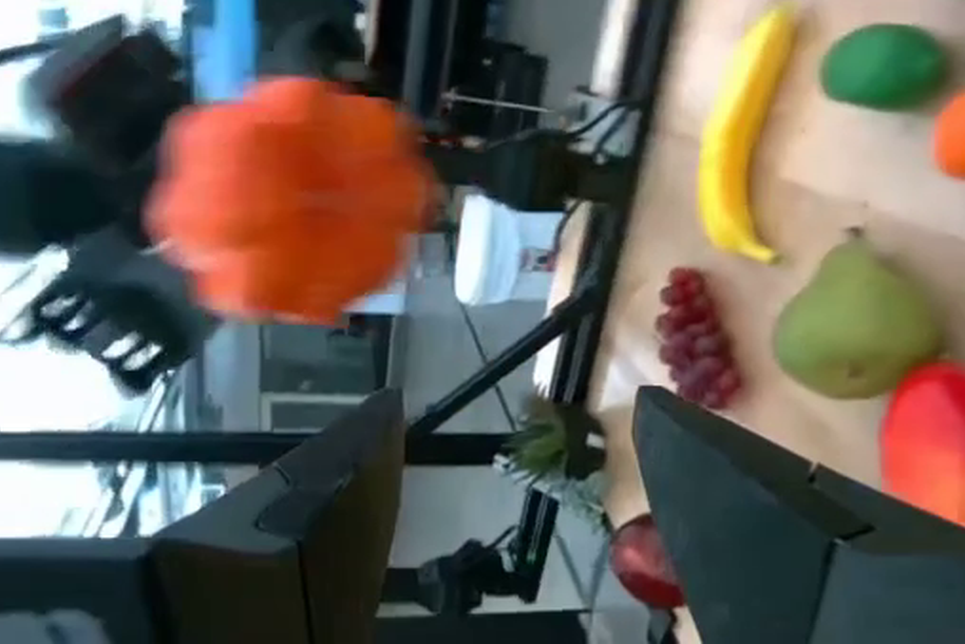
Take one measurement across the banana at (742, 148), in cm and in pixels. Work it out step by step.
True size ≈ 17.4 cm
Edge pixels: (734, 253), (753, 24)
Size in the image = √((753 - 734)² + (253 - 24)²) = 230 px
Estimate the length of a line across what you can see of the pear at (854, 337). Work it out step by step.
True size ≈ 7.8 cm
Edge pixels: (813, 390), (904, 276)
Size in the image = √((904 - 813)² + (390 - 276)²) = 146 px
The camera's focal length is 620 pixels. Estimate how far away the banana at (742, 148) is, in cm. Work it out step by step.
Distance from the camera = focal length · true size / size in the image = 620 · 17.4 / 230 = 46.9 cm
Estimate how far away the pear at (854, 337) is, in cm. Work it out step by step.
Distance from the camera = focal length · true size / size in the image = 620 · 7.8 / 146 = 33.1 cm
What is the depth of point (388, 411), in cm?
9.4
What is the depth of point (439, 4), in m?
3.96
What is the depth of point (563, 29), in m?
3.15
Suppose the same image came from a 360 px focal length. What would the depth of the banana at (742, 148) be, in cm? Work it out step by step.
Distance from the camera = focal length · true size / size in the image = 360 · 17.4 / 230 = 27.2 cm
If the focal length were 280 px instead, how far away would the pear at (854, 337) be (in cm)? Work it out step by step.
Distance from the camera = focal length · true size / size in the image = 280 · 7.8 / 146 = 15.0 cm
